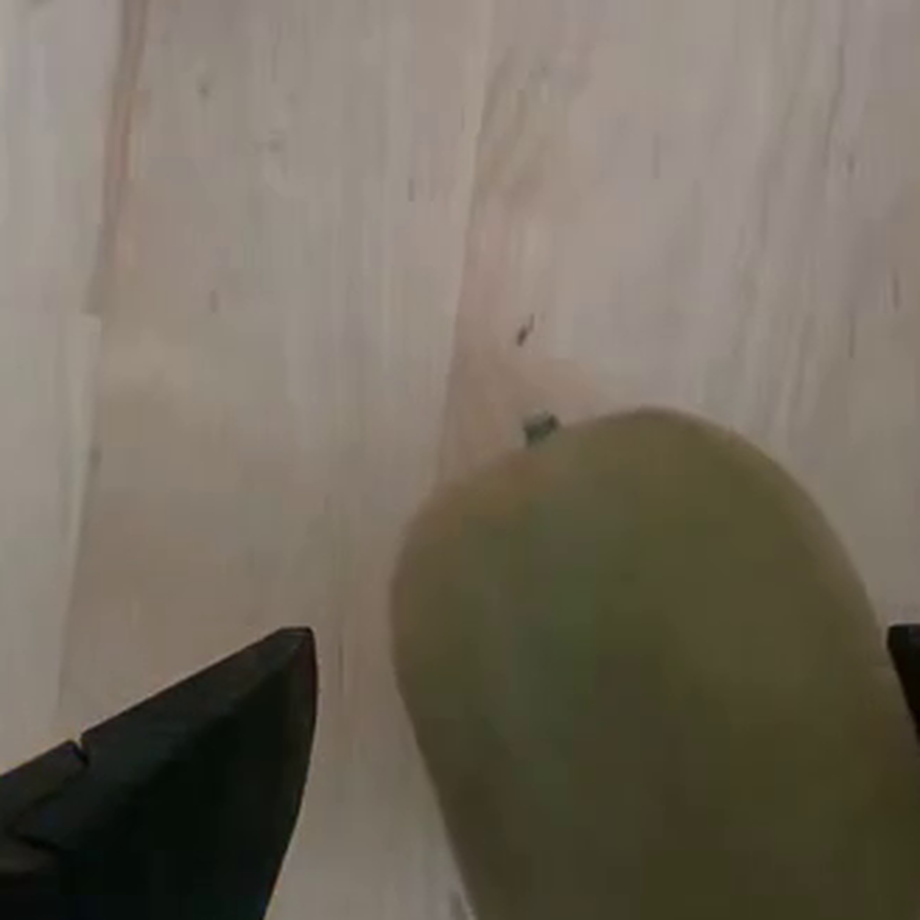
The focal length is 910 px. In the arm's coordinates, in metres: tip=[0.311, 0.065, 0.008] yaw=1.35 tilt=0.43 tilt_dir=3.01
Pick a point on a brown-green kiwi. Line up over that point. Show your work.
Brown-green kiwi: at (661, 703)
Going straight down, the gripper lands at: (597, 660)
Error right in the image ~ 0.005 m
Error up in the image ~ -0.002 m
Image right, in the arm's axes = (cos(yaw), sin(yaw)) = (cos(1.35), sin(1.35)) = (0.219, 0.976)
Image up, in the arm's axes = (-sin(yaw), cos(yaw)) = (-0.976, 0.219)
Move = error right * image right + error up * image up = 0.005 * (0.219, 0.976) + (-0.002) * (-0.976, 0.219) = (0.003, 0.004) m
Target = tip + move = (0.311, 0.065) + (0.003, 0.004) = (0.314, 0.069) m
Length of the move = sqrt(0.003**2 + 0.004**2) = 0.005 m
Already lined up (within 0.02 m)? 0.005 < 0.02, so yes
